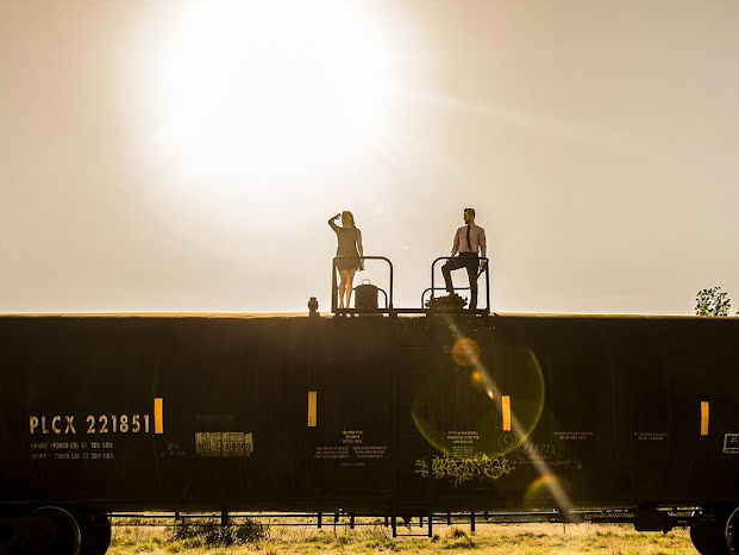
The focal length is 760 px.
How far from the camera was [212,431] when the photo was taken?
10.9m

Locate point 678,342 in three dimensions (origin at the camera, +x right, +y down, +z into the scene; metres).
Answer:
(4.75, 1.00, 11.57)

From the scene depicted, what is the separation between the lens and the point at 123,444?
1096 centimetres

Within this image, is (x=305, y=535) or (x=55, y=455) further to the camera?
(x=305, y=535)

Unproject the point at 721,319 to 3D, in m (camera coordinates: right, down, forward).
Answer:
(5.71, 0.69, 12.20)

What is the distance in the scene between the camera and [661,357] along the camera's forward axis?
11383 mm

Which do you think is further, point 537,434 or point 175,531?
point 175,531

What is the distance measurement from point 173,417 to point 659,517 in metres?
7.39

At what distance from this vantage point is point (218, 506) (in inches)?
434

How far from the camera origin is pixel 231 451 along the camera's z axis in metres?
10.9

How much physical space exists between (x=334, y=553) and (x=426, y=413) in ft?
25.2

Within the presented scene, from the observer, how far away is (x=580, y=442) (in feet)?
35.9

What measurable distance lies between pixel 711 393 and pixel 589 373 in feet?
6.23

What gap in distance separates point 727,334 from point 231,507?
801cm

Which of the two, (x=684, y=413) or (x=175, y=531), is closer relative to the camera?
(x=684, y=413)

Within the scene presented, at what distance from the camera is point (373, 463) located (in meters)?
10.8

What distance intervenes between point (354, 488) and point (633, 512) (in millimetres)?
4507

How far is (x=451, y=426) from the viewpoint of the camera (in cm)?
1086

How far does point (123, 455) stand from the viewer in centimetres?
1096

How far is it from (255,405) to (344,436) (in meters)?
1.35

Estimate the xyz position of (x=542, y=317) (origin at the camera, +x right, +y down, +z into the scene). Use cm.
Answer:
(266, 62, 1166)
